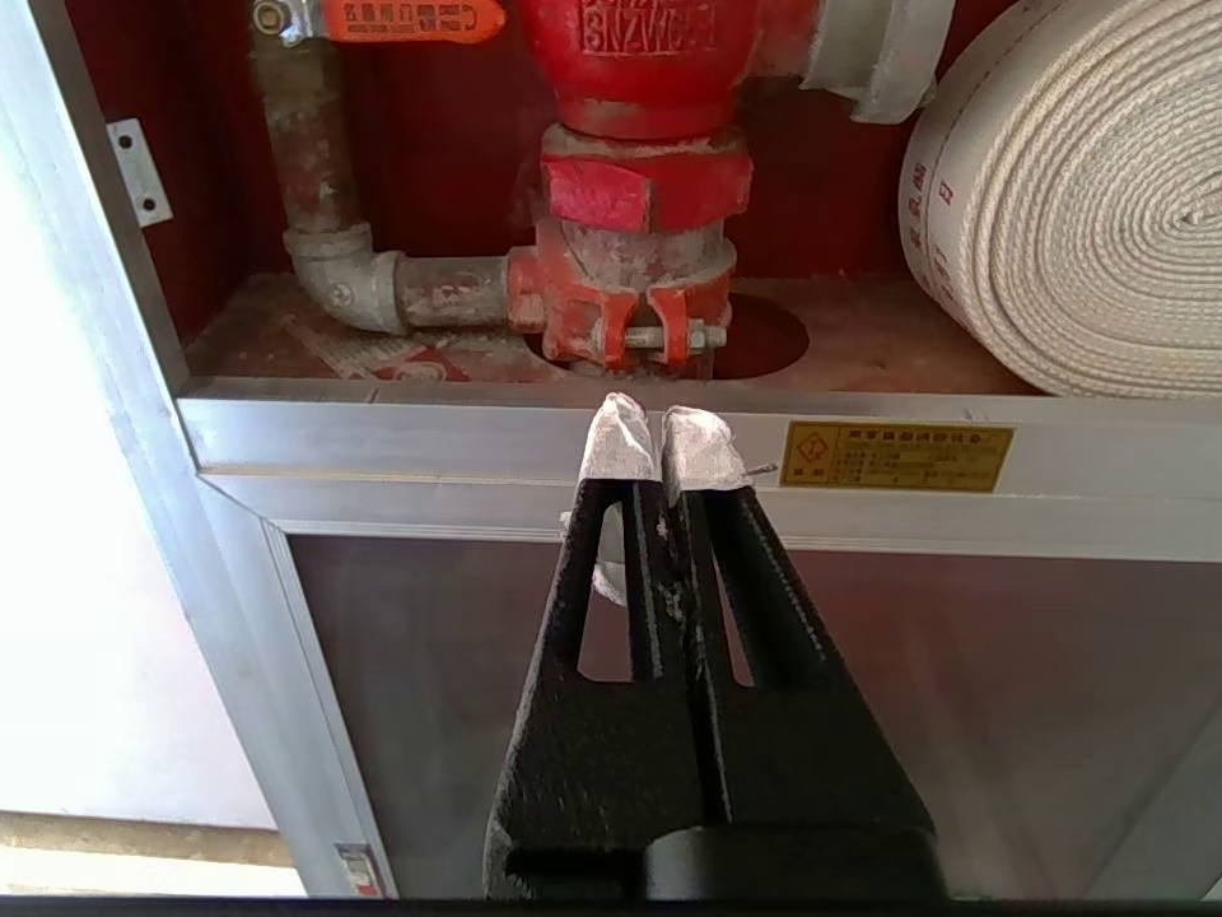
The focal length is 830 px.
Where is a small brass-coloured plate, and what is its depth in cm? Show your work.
Location: (847, 456)
Edges: (785, 454), (1005, 460)
Size in the image = √((1005 - 785)² + (460 - 454)²) = 220 px
True size ≈ 9.3 cm
Distance = focal length · true size / size in the image = 830 · 9.3 / 220 = 35.1 cm
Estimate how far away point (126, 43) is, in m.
0.337
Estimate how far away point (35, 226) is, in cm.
31.6
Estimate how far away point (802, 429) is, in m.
0.347
